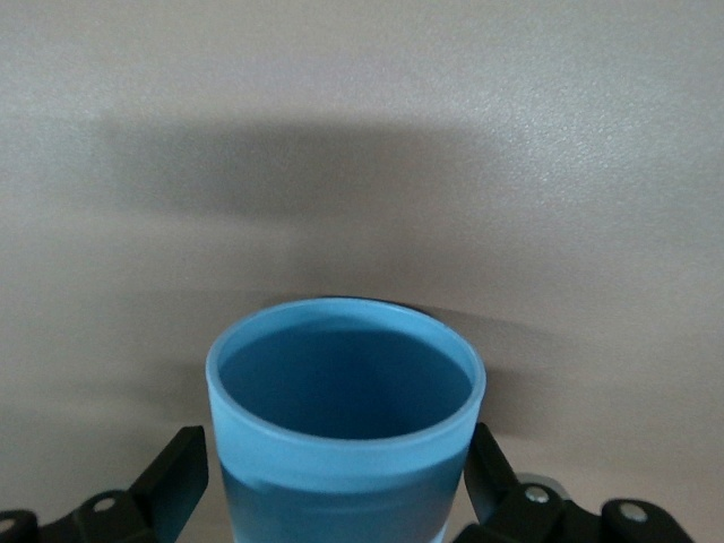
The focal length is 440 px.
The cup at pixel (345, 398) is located 0.014 m from the end effector's fingertips.
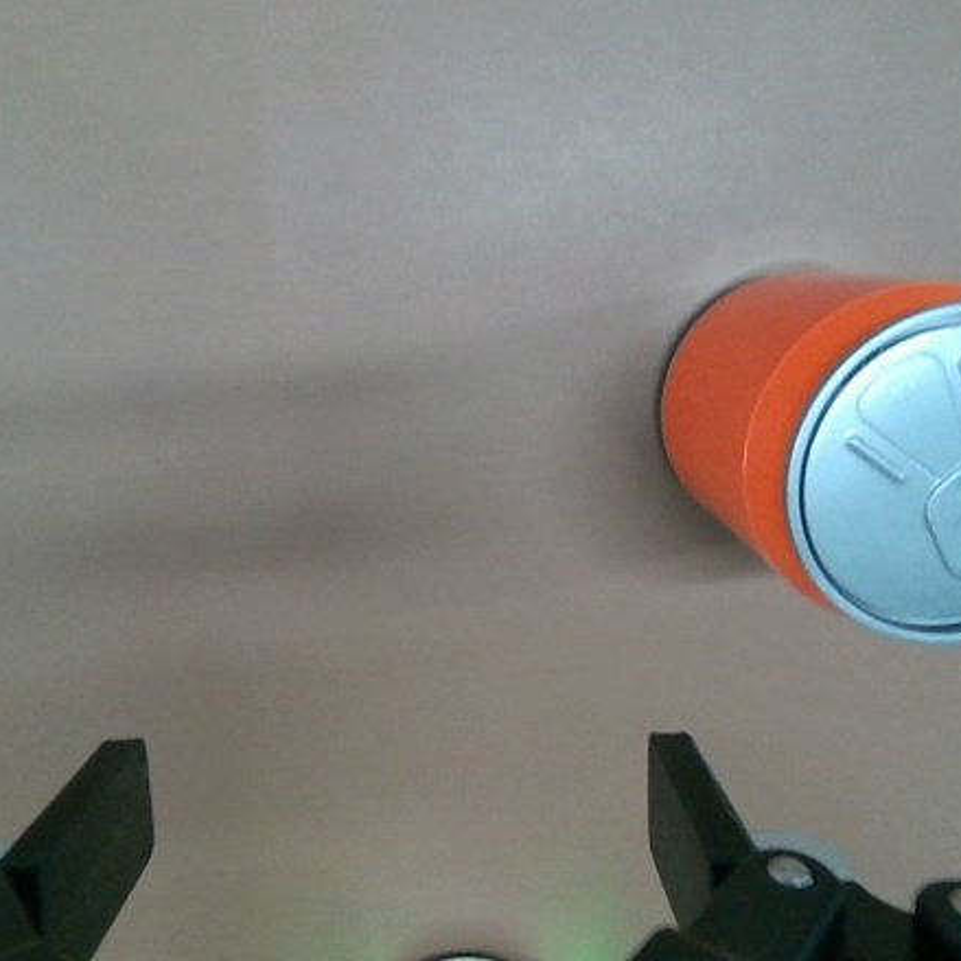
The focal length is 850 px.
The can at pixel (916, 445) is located 0.319 m from the end effector's fingertips.
